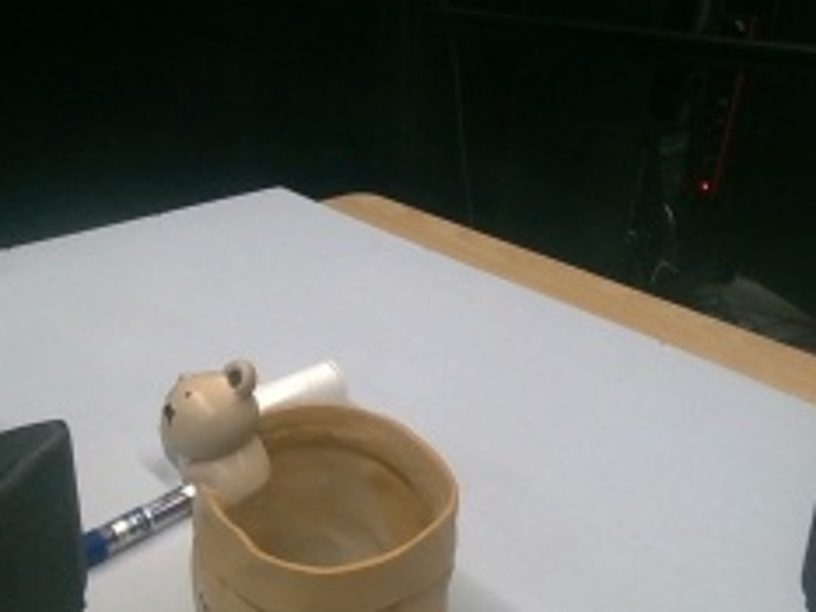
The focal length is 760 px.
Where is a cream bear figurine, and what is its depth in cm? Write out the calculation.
Pixel: (211, 410)
Edge pixels: (203, 373), (223, 498)
Apparent span = √((223 - 203)² + (498 - 373)²) = 127 px
True span ≈ 3.4 cm
Depth = focal length · true span / apparent span = 760 · 3.4 / 127 = 20.3 cm
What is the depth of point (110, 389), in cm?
40.0
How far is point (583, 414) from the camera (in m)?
0.38
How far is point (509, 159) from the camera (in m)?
1.45
